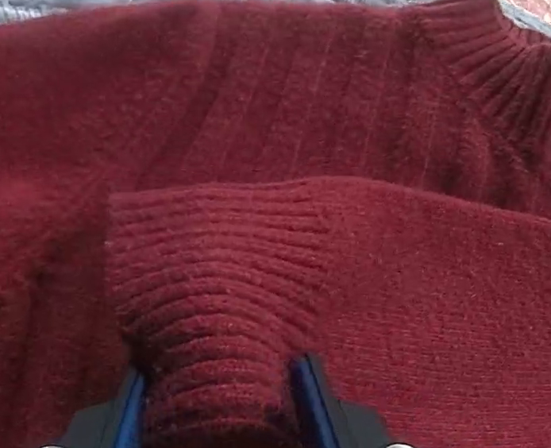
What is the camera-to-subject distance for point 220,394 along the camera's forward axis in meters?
0.110

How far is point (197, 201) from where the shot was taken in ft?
0.461

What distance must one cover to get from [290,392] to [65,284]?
87mm

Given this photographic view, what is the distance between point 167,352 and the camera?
0.383ft

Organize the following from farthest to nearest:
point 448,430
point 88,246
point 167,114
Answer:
point 167,114
point 88,246
point 448,430

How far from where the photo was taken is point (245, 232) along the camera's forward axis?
138mm

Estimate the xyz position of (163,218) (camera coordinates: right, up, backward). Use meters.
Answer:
(-0.032, 0.002, -0.135)

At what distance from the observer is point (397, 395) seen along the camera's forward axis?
0.138 m

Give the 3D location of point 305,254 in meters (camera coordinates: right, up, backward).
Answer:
(0.009, -0.009, -0.142)

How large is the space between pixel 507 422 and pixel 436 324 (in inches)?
1.71

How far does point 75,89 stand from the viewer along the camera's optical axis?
18.4 centimetres

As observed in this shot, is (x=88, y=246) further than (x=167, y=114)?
No

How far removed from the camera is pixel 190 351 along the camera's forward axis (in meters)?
0.116

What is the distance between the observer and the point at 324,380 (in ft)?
0.345

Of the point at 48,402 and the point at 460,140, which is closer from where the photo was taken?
the point at 48,402

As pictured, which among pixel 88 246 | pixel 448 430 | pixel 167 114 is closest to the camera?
pixel 448 430

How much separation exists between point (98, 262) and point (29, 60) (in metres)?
0.098

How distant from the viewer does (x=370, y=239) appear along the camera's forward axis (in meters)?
0.154

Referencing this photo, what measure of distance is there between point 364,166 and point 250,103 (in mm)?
51

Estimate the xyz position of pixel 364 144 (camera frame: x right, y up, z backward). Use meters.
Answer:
(0.036, 0.032, -0.192)

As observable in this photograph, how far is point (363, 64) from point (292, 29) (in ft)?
0.113

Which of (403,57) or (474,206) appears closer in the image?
(474,206)

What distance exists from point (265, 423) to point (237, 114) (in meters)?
0.120
